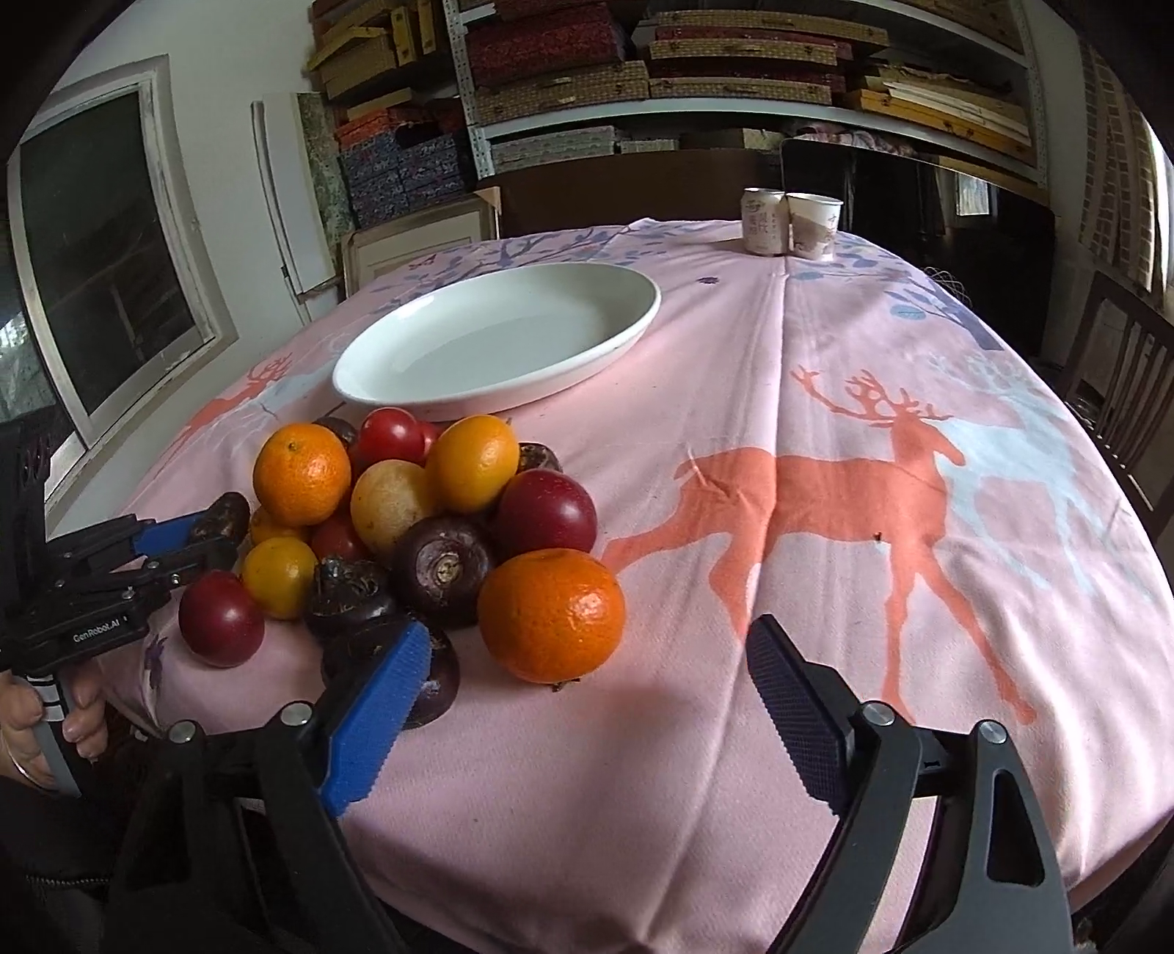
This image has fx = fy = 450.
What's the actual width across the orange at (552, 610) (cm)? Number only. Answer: 4.2
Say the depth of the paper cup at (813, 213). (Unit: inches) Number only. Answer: 16.7
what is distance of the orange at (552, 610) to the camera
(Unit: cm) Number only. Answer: 11.8
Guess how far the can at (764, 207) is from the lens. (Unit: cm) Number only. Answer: 45.3
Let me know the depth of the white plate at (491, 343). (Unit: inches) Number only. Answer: 13.7
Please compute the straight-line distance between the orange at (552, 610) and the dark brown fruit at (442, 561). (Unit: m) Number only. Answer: 0.059
